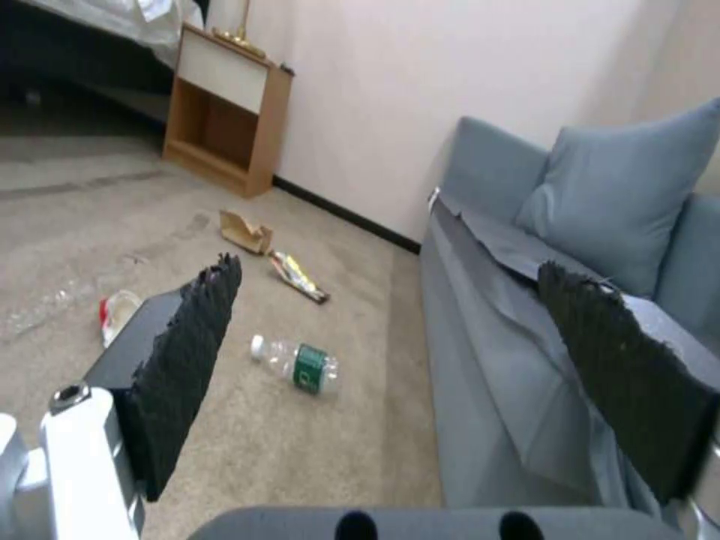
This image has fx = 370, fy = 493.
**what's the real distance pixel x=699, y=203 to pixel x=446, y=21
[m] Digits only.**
1.163

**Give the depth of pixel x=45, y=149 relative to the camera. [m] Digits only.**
1.182

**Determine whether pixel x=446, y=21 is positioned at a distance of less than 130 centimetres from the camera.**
No.

